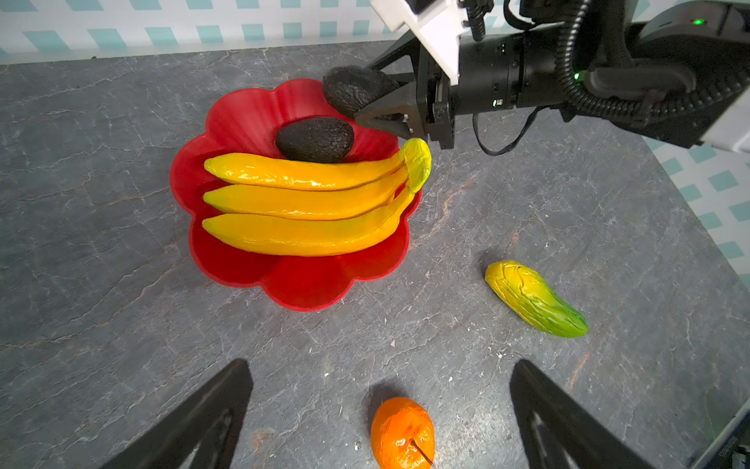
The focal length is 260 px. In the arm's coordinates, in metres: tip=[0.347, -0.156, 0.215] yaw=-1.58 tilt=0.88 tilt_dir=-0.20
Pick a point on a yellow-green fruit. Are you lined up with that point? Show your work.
Yellow-green fruit: at (519, 285)
Spot straight below the gripper: (331, 355)
Gap right in the image ≈ 0.211 m
Gap up in the image ≈ 0.069 m
Image right, in the arm's axes = (cos(yaw), sin(yaw)) = (cos(-1.58), sin(-1.58)) = (-0.009, -1.000)
Image up, in the arm's axes = (-sin(yaw), cos(yaw)) = (1.000, -0.009)
Move = gap right × image right + gap up × image up = 0.211 × (-0.009, -1.000) + 0.069 × (1.000, -0.009) = (0.067, -0.212) m
Goal = tip + move = (0.347, -0.156) + (0.067, -0.212) = (0.414, -0.368) m
Distance to move = √(0.067² + (-0.212)²) = 0.222 m
Lined up (within 0.02 m)? 0.222 ≥ 0.02, so no
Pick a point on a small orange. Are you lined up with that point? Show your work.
Small orange: at (402, 438)
Spot straight below the gripper: (331, 355)
Gap right in the image ≈ 0.063 m
Gap up in the image ≈ -0.061 m
Image right, in the arm's axes = (cos(yaw), sin(yaw)) = (cos(-1.58), sin(-1.58)) = (-0.009, -1.000)
Image up, in the arm's axes = (-sin(yaw), cos(yaw)) = (1.000, -0.009)
Move = gap right × image right + gap up × image up = 0.063 × (-0.009, -1.000) + (-0.061) × (1.000, -0.009) = (-0.062, -0.062) m
Goal = tip + move = (0.347, -0.156) + (-0.062, -0.062) = (0.285, -0.218) m
Distance to move = √((-0.062)² + (-0.062)²) = 0.088 m
Lined up (within 0.02 m)? 0.088 ≥ 0.02, so no
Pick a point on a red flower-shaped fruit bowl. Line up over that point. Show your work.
Red flower-shaped fruit bowl: at (306, 284)
Spot straight below the gripper: (331, 355)
Gap right in the image ≈ -0.033 m
Gap up in the image ≈ 0.063 m
Image right, in the arm's axes = (cos(yaw), sin(yaw)) = (cos(-1.58), sin(-1.58)) = (-0.009, -1.000)
Image up, in the arm's axes = (-sin(yaw), cos(yaw)) = (1.000, -0.009)
Move = gap right × image right + gap up × image up = -0.033 × (-0.009, -1.000) + 0.063 × (1.000, -0.009) = (0.063, 0.032) m
Goal = tip + move = (0.347, -0.156) + (0.063, 0.032) = (0.410, -0.124) m
Distance to move = √(0.063² + 0.032²) = 0.071 m
Already lined up (within 0.02 m)? 0.071 ≥ 0.02, so no
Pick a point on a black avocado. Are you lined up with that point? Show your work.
Black avocado: at (316, 139)
Spot straight below the gripper: (331, 355)
Gap right in the image ≈ -0.035 m
Gap up in the image ≈ 0.213 m
Image right, in the arm's axes = (cos(yaw), sin(yaw)) = (cos(-1.58), sin(-1.58)) = (-0.009, -1.000)
Image up, in the arm's axes = (-sin(yaw), cos(yaw)) = (1.000, -0.009)
Move = gap right × image right + gap up × image up = -0.035 × (-0.009, -1.000) + 0.213 × (1.000, -0.009) = (0.213, 0.033) m
Goal = tip + move = (0.347, -0.156) + (0.213, 0.033) = (0.560, -0.123) m
Distance to move = √(0.213² + 0.033²) = 0.216 m
Lined up (within 0.02 m)? 0.216 ≥ 0.02, so no
